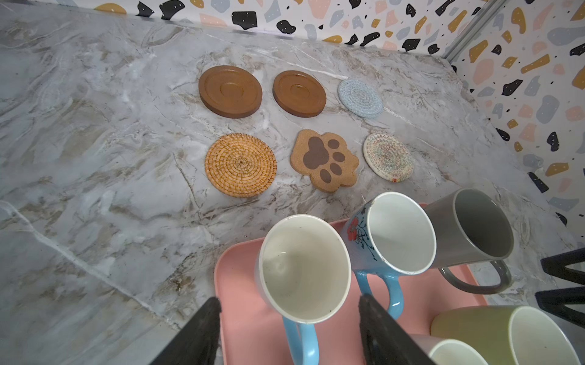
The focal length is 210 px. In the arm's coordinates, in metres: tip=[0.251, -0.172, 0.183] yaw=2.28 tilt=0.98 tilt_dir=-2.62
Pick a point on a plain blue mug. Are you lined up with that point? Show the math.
Plain blue mug: at (304, 269)
Going straight down, the gripper lands at: (250, 306)
Error right in the picture ~ 0.060 m
Error up in the picture ~ 0.038 m
Picture right, in the arm's axes = (cos(yaw), sin(yaw)) = (cos(2.28), sin(2.28)) = (-0.651, 0.759)
Picture up, in the arm's axes = (-sin(yaw), cos(yaw)) = (-0.759, -0.651)
Move = error right * picture right + error up * picture up = 0.060 * (-0.651, 0.759) + 0.038 * (-0.759, -0.651) = (-0.068, 0.021) m
Target = tip + move = (0.251, -0.172) + (-0.068, 0.021) = (0.183, -0.151) m
Distance to move = sqrt((-0.068)**2 + 0.021**2) = 0.071 m
Lined up (within 0.02 m)? 0.071 >= 0.02, so no
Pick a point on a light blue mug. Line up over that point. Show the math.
Light blue mug: at (397, 235)
Going straight down, the gripper lands at: (250, 306)
Error right in the picture ~ 0.166 m
Error up in the picture ~ 0.070 m
Picture right, in the arm's axes = (cos(yaw), sin(yaw)) = (cos(2.28), sin(2.28)) = (-0.651, 0.759)
Picture up, in the arm's axes = (-sin(yaw), cos(yaw)) = (-0.759, -0.651)
Move = error right * picture right + error up * picture up = 0.166 * (-0.651, 0.759) + 0.070 * (-0.759, -0.651) = (-0.161, 0.080) m
Target = tip + move = (0.251, -0.172) + (-0.161, 0.080) = (0.090, -0.092) m
Distance to move = sqrt((-0.161)**2 + 0.080**2) = 0.180 m
Already lined up (within 0.02 m)? 0.180 >= 0.02, so no
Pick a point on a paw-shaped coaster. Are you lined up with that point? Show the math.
Paw-shaped coaster: at (324, 160)
Going straight down, the gripper lands at: (250, 306)
Error right in the picture ~ 0.109 m
Error up in the picture ~ 0.205 m
Picture right, in the arm's axes = (cos(yaw), sin(yaw)) = (cos(2.28), sin(2.28)) = (-0.651, 0.759)
Picture up, in the arm's axes = (-sin(yaw), cos(yaw)) = (-0.759, -0.651)
Move = error right * picture right + error up * picture up = 0.109 * (-0.651, 0.759) + 0.205 * (-0.759, -0.651) = (-0.227, -0.051) m
Target = tip + move = (0.251, -0.172) + (-0.227, -0.051) = (0.024, -0.223) m
Distance to move = sqrt((-0.227)**2 + (-0.051)**2) = 0.233 m
Lined up (within 0.02 m)? 0.233 >= 0.02, so no
